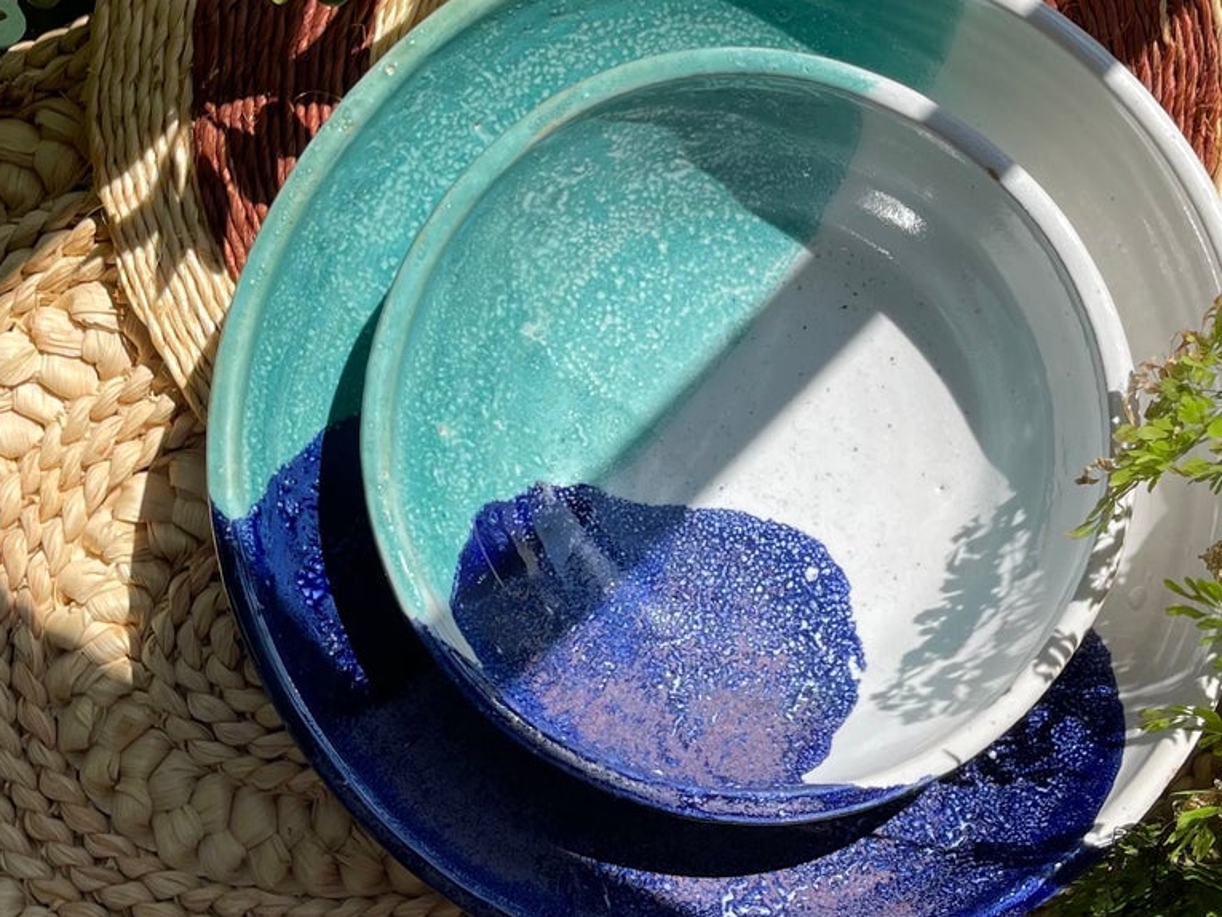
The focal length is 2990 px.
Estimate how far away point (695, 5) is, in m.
0.778
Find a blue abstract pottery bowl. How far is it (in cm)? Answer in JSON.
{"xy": [345, 585], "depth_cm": 73.3}
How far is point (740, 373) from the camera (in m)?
0.774
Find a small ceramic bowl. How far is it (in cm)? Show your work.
Position in the image: (745, 432)
Opposite edges: (598, 80), (893, 789)
Apparent span = sqrt((893 - 598)^2 + (789 - 80)^2) = 768 px
Physical span: about 19.4 cm
Depth = focal length * physical span / apparent span = 2990 * 19.4 / 768 = 75.5 cm
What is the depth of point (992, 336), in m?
0.770
